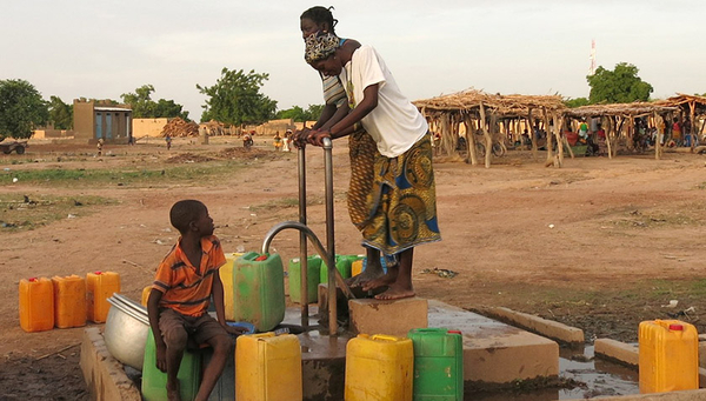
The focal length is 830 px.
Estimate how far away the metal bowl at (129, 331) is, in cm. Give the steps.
Edge pixels: (130, 299), (122, 364)
True size ≈ 31.4 cm
Apparent size = √((130 − 122)² + (364 − 299)²) = 65 px
Depth = focal length × true size ÷ apparent size = 830 × 31.4 ÷ 65 = 401.0 cm
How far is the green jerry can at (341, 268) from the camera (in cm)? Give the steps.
Edge pixels: (320, 269), (351, 269)
True size ≈ 21.1 cm
Apparent size = 351 − 320 = 31 px
Depth = focal length × true size ÷ apparent size = 830 × 21.1 ÷ 31 = 564.9 cm
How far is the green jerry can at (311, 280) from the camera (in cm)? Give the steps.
Edge pixels: (310, 255), (310, 303)
True size ≈ 32.6 cm
Apparent size = 303 − 255 = 48 px
Depth = focal length × true size ÷ apparent size = 830 × 32.6 ÷ 48 = 563.7 cm
